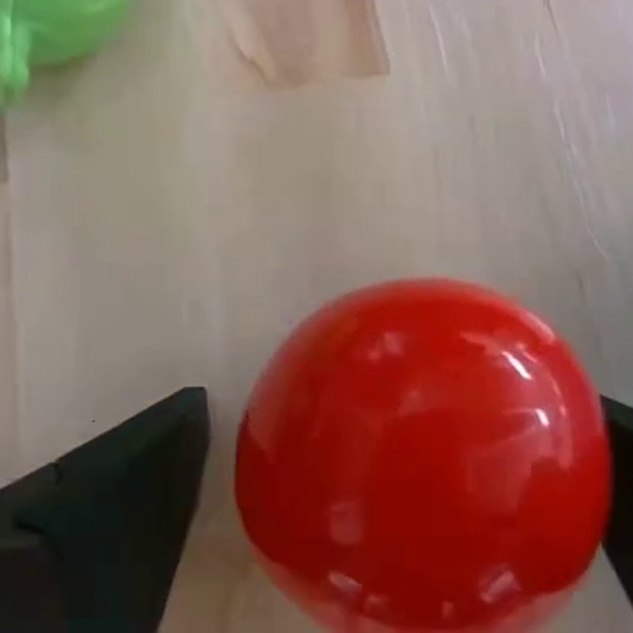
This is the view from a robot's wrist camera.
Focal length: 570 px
[INFO] camera range to the glossy red ball: 6.7 cm
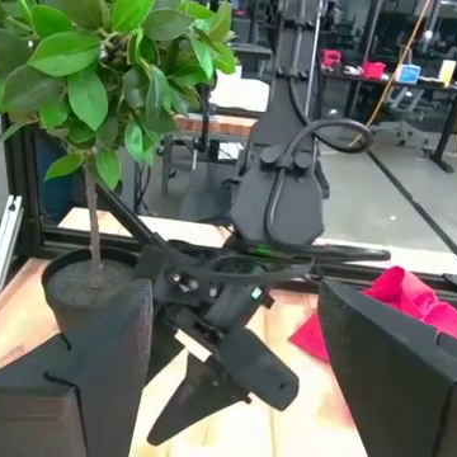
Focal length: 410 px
[INFO] camera range to the big leafy potted plant at x=95, y=76: 27.3 cm
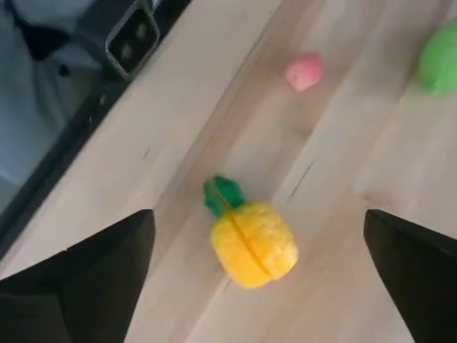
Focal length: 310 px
[INFO] camera range to the green stalk at x=223, y=195: 20.4 cm
